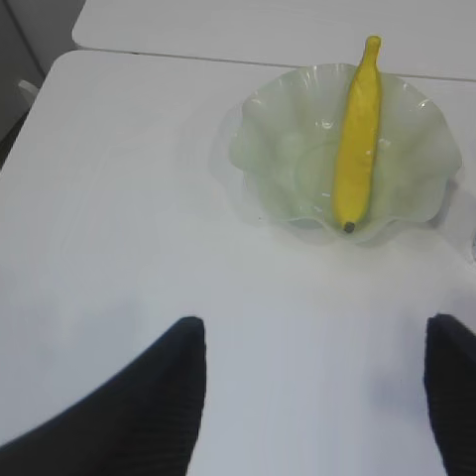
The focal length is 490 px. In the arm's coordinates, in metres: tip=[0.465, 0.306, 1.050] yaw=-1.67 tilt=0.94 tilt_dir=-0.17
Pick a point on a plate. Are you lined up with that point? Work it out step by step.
Plate: at (275, 149)
Going straight down, the gripper lands at: (273, 472)
Error right in the picture: about -0.013 m
Error up in the picture: about 0.296 m
Picture right, in the arm's axes = (cos(yaw), sin(yaw)) = (cos(-1.67), sin(-1.67)) = (-0.099, -0.995)
Picture up, in the arm's axes = (-sin(yaw), cos(yaw)) = (0.995, -0.099)
Move = error right * picture right + error up * picture up = -0.013 * (-0.099, -0.995) + 0.296 * (0.995, -0.099) = (0.296, -0.016) m
New position = tip + move = (0.465, 0.306) + (0.296, -0.016) = (0.761, 0.290) m
Length of the move = sqrt(0.296^2 + (-0.016)^2) = 0.296 m
Lined up (within 0.02 m)? 0.296 >= 0.02, so no
